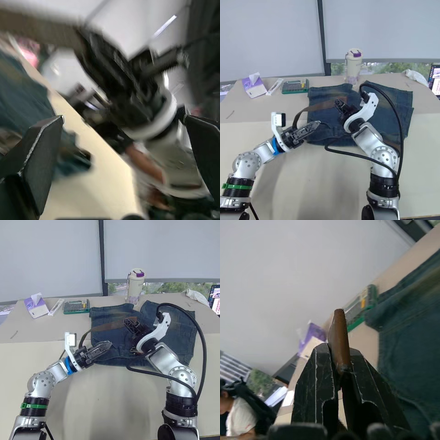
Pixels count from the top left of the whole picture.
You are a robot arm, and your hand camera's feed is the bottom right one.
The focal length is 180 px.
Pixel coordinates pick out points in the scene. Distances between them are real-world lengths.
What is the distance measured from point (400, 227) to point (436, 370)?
55.8 cm

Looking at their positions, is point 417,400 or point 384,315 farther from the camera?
point 384,315

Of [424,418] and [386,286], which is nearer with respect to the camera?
[424,418]

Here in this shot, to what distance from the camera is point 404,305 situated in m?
0.35

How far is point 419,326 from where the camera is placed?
0.30m

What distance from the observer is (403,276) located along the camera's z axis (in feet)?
1.44

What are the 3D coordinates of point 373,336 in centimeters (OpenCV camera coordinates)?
(9.9, 1.4, 41.0)

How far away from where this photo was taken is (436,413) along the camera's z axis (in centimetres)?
20.1

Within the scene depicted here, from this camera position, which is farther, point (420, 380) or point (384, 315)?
point (384, 315)

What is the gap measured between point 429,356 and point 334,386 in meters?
0.23

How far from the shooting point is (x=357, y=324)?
1.626 feet

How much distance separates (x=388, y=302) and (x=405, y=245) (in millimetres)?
405

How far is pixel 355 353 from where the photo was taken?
0.270 feet

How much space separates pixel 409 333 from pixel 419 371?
0.260 ft

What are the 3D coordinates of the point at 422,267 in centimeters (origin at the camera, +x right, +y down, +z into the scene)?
(19.0, -12.9, 37.3)

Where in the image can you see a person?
(221, 413)

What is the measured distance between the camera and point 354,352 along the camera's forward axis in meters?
0.09

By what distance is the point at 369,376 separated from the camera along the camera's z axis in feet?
0.22
